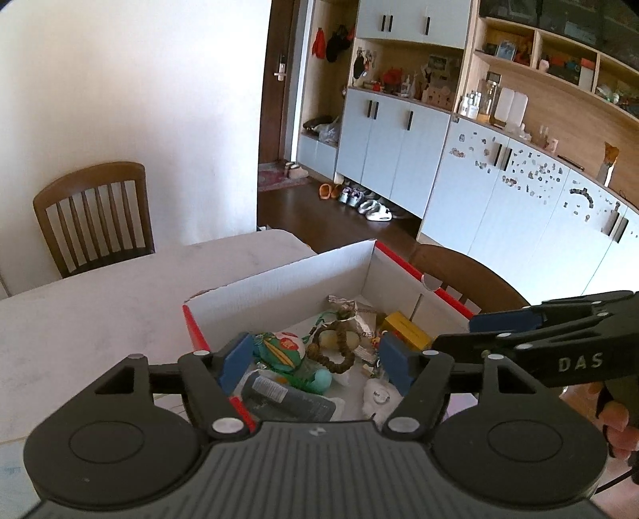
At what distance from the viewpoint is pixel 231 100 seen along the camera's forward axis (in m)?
1.05

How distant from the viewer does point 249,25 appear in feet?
2.88

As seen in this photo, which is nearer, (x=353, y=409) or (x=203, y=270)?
(x=353, y=409)

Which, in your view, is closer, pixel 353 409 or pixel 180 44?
pixel 353 409

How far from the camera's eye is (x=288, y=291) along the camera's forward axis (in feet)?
1.24

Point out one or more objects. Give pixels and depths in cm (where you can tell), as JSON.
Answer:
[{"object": "pale table", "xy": [100, 319], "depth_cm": 37.0}, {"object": "wooden chair", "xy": [95, 211], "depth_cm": 88.8}, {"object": "yellow carton", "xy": [407, 329], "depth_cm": 39.7}, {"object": "open cardboard box", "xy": [279, 275], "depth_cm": 35.6}, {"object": "wooden bead bracelet", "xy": [343, 349]}, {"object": "green-and-white pouch", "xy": [283, 347], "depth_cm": 33.3}]

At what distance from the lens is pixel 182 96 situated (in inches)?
36.11

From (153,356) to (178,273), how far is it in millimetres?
175

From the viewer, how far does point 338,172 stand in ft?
8.75

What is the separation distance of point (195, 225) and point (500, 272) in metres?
1.80

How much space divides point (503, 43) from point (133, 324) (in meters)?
2.28

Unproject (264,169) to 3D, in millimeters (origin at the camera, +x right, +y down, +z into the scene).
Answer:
(-548, -999, 2995)

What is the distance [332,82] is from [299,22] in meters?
0.77

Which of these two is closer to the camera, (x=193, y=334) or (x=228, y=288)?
(x=193, y=334)

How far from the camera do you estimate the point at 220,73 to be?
949mm

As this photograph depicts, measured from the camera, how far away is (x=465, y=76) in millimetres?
1450

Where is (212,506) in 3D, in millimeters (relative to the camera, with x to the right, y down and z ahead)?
(-17, 40, 35)

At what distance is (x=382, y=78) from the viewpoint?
2.23 meters
